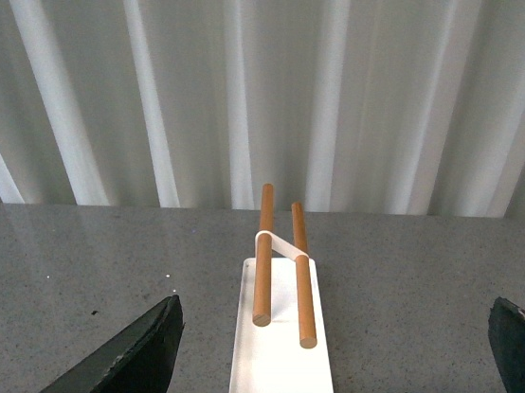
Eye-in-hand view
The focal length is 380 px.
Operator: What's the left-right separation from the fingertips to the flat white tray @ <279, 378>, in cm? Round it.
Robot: 3 cm to the left
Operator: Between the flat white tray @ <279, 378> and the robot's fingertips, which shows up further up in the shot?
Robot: the robot's fingertips
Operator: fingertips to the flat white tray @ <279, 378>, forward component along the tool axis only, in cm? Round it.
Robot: ~19 cm
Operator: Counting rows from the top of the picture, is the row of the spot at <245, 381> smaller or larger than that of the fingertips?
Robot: larger
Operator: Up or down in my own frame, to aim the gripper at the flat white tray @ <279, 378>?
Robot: down
